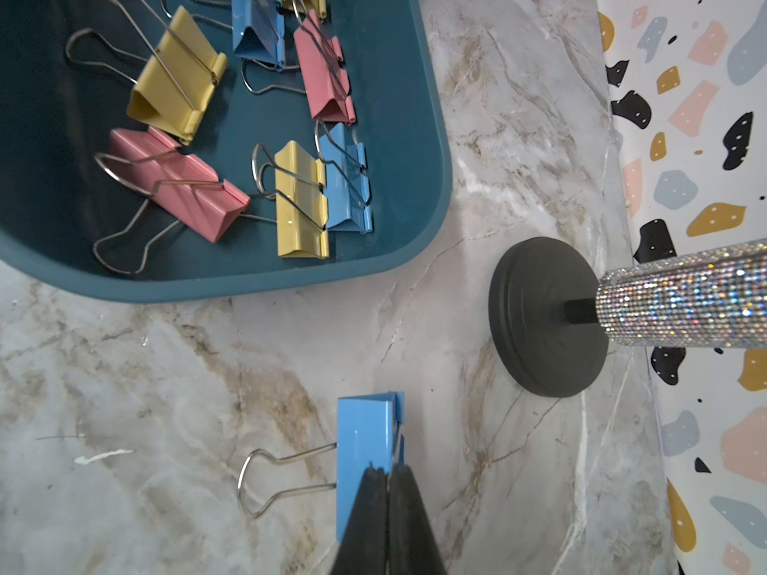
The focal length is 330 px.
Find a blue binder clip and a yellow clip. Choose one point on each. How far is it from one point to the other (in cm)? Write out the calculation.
Blue binder clip: pixel (341, 155), depth ≈ 18.2 cm
Yellow clip: pixel (302, 238), depth ≈ 16.8 cm
Difference in the image plane ≈ 4.8 cm
Depth difference = 18.2 - 16.8 = 1.4 cm
Straight-line distance = sqrt(difference in the image plane^2 + depth difference^2) = sqrt(4.8^2 + 1.4^2) = 5.0 cm
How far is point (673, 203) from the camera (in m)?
0.334
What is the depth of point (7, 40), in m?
0.115
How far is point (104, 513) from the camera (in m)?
0.133
